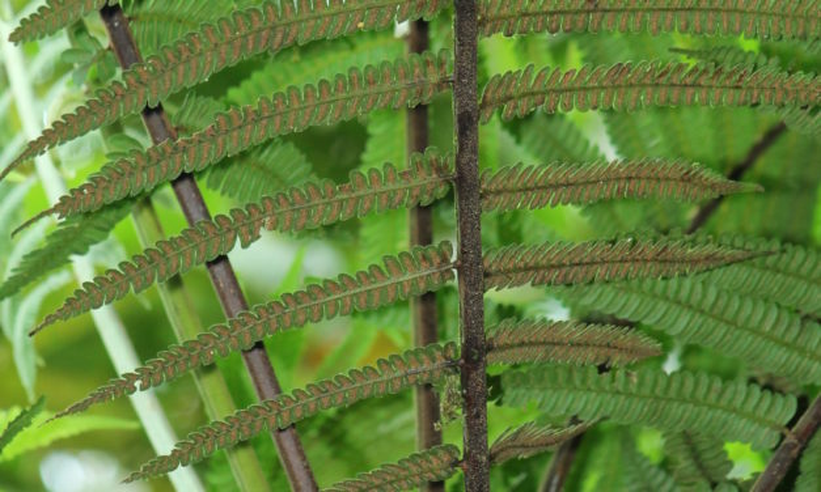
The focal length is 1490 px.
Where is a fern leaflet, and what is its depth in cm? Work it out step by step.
Position in the image: (266, 126)
Edges: (54, 208), (447, 59)
Size in pixels = √((447 - 54)² + (208 - 59)²) = 420 px
Physical size ≈ 10.2 cm
Distance from the camera = focal length · physical size / size in pixels = 1490 · 10.2 / 420 = 36.2 cm
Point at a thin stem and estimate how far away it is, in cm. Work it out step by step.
Position in the image: (739, 173)
Edges: (688, 233), (783, 122)
Size in pixels = √((783 - 688)² + (233 - 122)²) = 146 px
Physical size ≈ 4.8 cm
Distance from the camera = focal length · physical size / size in pixels = 1490 · 4.8 / 146 = 49.0 cm
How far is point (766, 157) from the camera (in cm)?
49.3
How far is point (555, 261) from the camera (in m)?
0.371
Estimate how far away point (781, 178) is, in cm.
49.2
